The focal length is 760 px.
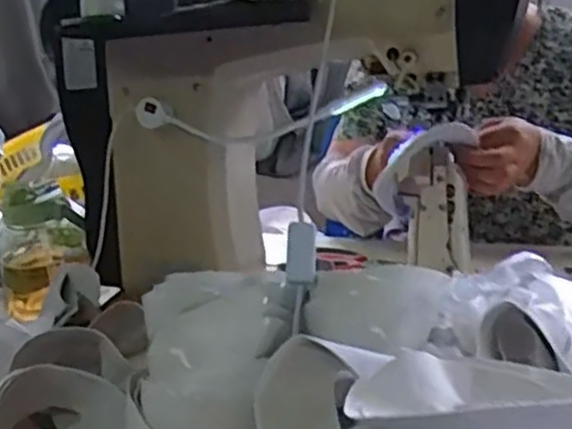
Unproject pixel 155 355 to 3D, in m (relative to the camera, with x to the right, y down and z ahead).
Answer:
(-0.114, 0.123, 0.657)

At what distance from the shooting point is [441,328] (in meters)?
0.684

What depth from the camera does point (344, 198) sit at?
109.1cm

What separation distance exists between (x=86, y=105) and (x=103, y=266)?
205 mm

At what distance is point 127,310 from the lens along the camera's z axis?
32.36 inches

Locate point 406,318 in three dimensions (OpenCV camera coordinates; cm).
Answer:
(10.0, 8.7, 64.1)

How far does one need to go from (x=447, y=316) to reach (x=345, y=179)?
1.350 ft

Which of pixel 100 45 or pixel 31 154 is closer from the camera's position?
pixel 100 45

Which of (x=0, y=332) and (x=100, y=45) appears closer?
(x=0, y=332)

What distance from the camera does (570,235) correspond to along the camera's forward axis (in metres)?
1.119

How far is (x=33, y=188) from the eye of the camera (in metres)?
0.961

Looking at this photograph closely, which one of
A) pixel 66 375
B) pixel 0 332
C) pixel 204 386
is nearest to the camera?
pixel 204 386

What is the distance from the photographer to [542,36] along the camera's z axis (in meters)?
1.092

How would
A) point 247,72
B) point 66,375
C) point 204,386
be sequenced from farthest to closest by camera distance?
1. point 247,72
2. point 66,375
3. point 204,386

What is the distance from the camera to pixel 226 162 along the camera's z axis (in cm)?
92.4

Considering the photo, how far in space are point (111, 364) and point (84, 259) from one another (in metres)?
0.183

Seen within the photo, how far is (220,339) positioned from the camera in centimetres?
62.9

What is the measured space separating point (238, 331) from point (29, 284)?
50.0 cm

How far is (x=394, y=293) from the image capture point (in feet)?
2.116

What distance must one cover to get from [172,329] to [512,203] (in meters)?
0.601

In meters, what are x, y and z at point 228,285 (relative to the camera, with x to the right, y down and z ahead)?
(-0.053, 0.065, 0.693)

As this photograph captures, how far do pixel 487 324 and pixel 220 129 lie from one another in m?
0.453

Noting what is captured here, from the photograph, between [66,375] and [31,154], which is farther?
[31,154]
